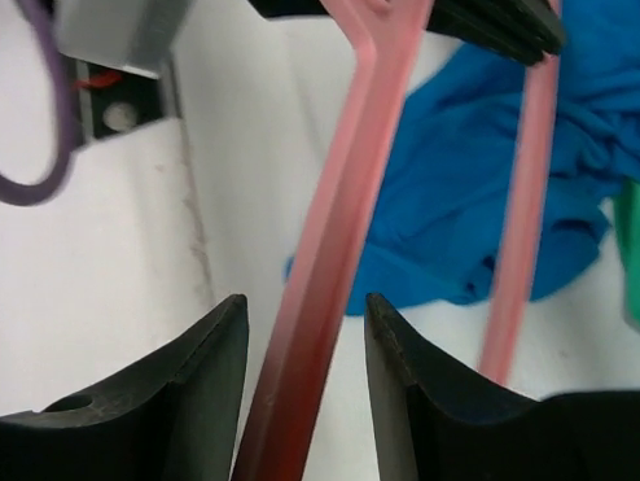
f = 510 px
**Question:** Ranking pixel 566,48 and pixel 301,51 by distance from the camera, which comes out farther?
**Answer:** pixel 301,51

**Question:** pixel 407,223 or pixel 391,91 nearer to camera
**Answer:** pixel 391,91

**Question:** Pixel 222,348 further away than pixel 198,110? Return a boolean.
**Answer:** false

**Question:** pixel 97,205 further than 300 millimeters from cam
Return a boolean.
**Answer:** true

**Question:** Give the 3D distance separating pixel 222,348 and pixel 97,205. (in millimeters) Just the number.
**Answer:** 395

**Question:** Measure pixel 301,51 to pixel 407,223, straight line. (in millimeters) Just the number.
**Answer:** 212

